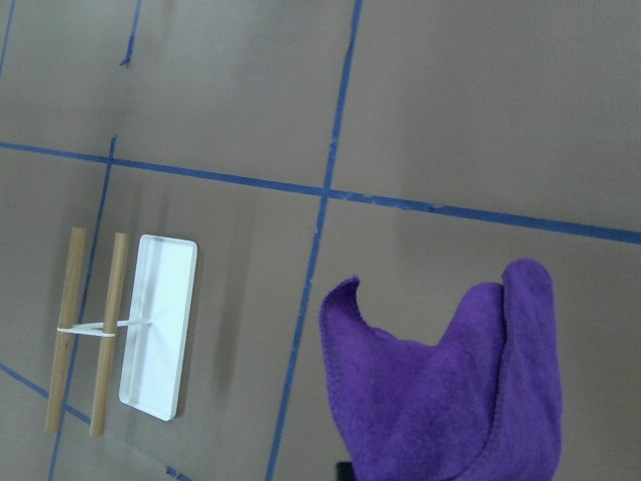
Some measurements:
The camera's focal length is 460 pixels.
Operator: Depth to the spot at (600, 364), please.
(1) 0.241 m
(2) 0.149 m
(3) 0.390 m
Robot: (3)
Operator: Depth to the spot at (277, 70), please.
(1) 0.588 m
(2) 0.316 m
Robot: (1)
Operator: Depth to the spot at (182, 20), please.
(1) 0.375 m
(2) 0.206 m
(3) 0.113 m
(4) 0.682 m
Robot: (4)
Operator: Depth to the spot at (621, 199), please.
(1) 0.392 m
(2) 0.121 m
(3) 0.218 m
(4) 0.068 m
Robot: (1)
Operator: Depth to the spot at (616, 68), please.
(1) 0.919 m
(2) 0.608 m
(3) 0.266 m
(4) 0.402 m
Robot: (4)
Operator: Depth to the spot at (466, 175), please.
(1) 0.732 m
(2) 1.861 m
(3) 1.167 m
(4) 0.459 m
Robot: (4)
